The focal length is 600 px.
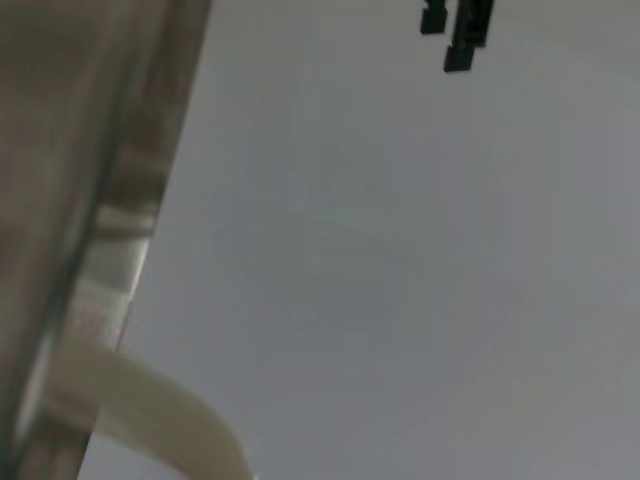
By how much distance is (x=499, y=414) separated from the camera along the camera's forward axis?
1.359ft

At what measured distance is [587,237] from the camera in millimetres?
404

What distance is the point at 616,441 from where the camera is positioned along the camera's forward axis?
42.5 centimetres

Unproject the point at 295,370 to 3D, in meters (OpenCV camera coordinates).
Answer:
(-0.021, 0.085, 0.398)

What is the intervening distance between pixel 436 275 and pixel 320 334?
0.086 m

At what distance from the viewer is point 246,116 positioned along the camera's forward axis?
1.226ft

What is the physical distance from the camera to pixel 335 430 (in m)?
0.406

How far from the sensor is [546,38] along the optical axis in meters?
0.387

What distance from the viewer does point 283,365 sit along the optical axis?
0.397 m

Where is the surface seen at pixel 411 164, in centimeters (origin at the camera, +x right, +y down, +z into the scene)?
(5.4, -4.9, 38.7)

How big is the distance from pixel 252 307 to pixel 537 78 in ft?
0.767

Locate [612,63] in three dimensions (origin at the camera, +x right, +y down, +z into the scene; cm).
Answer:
(18.4, -11.5, 39.4)

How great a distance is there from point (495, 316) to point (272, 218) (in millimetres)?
162

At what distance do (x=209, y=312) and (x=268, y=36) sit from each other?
17.6cm

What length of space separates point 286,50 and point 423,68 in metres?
0.086

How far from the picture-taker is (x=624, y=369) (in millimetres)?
419

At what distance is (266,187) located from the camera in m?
0.381

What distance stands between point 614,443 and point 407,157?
0.811ft
